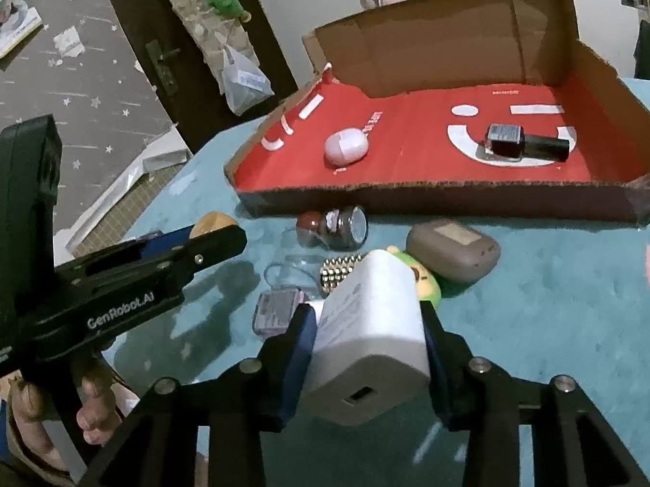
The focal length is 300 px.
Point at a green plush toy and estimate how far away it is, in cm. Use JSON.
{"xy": [427, 288], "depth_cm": 15.0}
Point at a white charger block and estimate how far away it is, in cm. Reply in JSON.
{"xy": [368, 367], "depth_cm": 7.9}
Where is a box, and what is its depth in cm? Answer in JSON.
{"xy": [422, 75], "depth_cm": 36.8}
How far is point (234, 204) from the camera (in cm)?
33.3
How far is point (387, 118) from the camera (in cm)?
35.7
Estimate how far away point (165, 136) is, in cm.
86.1
